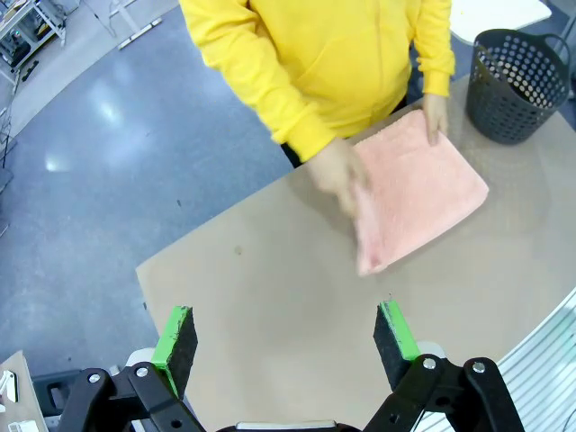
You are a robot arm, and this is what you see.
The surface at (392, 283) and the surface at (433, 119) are 0.358 m apart.
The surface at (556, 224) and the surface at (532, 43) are 0.432 m apart.
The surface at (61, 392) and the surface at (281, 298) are 1.804 m apart.
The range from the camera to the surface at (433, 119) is 0.631 m.
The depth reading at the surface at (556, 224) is 0.575 m.
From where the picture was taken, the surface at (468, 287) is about 0.586 m away.
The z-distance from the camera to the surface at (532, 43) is 0.528 m.
